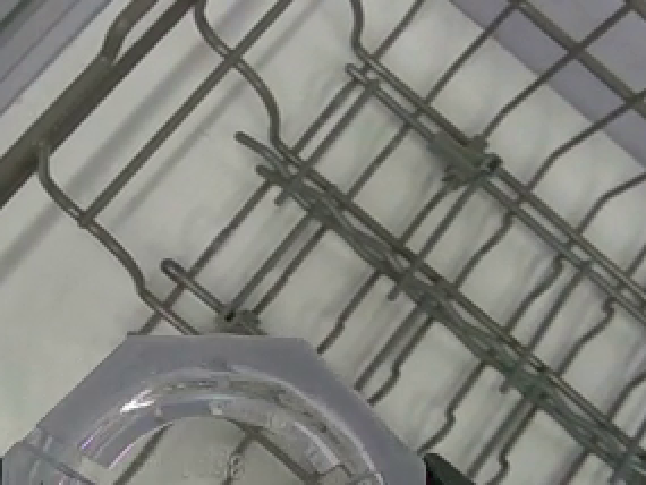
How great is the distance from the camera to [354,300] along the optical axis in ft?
1.188

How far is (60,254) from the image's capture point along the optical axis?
1.106 ft

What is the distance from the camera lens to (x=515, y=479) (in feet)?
1.194

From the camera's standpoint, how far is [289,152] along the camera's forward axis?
0.371m

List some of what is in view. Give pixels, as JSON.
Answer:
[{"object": "grey wire dish rack", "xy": [572, 159]}]

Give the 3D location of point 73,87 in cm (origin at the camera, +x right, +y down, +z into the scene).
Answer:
(-7.8, -4.8, 27.7)

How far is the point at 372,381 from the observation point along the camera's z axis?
35.8 cm

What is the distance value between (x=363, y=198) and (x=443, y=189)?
3.4 centimetres

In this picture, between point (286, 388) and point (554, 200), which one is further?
point (554, 200)

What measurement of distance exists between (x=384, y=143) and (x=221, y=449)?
0.268m

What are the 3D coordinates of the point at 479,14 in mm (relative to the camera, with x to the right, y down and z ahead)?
(66, -97, 413)

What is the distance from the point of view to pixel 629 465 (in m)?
0.376

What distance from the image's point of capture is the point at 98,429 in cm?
13.0

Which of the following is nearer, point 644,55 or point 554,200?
point 644,55

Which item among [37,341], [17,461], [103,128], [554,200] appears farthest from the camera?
[554,200]

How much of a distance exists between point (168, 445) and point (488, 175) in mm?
277

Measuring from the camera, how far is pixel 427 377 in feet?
1.199

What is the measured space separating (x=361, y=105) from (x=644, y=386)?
0.170 meters
